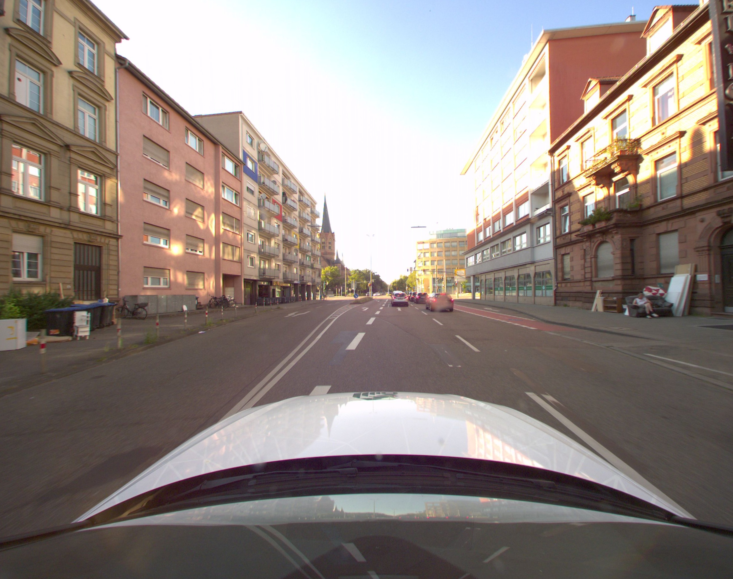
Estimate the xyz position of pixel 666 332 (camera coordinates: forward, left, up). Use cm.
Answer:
(872, -938, -141)

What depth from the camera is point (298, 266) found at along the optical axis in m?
47.9

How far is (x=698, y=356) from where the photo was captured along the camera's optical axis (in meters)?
6.14

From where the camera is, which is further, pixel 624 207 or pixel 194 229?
pixel 194 229

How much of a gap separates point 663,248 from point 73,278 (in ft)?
98.9

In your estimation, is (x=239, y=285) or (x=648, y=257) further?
(x=239, y=285)

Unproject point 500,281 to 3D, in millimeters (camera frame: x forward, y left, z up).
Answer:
(34570, -16304, 838)

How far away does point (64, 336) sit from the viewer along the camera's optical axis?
9.69 m

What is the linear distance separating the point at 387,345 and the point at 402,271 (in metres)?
50.2

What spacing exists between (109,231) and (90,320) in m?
8.29

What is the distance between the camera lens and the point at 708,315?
1176 cm

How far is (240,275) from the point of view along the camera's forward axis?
95.0 ft

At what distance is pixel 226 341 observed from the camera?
924 cm

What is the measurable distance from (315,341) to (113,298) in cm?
1480

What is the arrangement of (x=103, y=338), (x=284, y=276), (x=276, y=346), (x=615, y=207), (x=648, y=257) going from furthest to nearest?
1. (x=284, y=276)
2. (x=615, y=207)
3. (x=648, y=257)
4. (x=103, y=338)
5. (x=276, y=346)

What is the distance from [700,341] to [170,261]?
89.0 feet

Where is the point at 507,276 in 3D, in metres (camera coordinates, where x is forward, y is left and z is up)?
(33.03, -16.38, 1.30)

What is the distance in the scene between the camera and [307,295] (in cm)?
6320

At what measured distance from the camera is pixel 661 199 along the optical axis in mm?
14130

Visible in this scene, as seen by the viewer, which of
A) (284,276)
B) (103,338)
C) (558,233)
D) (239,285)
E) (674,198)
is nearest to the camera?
(103,338)

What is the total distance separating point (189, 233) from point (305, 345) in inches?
787

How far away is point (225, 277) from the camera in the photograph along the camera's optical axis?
2919cm

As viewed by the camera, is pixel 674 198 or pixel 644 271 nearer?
pixel 674 198
